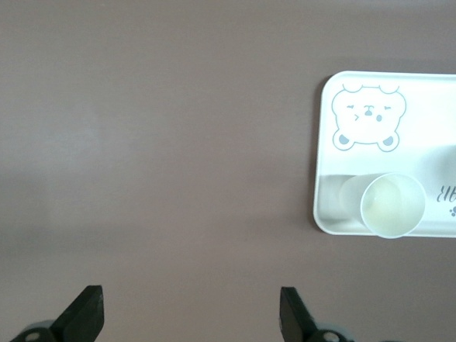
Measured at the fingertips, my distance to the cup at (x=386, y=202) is 35.2cm.
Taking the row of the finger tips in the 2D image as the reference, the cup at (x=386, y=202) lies above it.
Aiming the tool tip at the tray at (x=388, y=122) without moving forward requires 25.5cm right and 13.3cm up.
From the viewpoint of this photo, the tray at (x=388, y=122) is 41.1cm away.
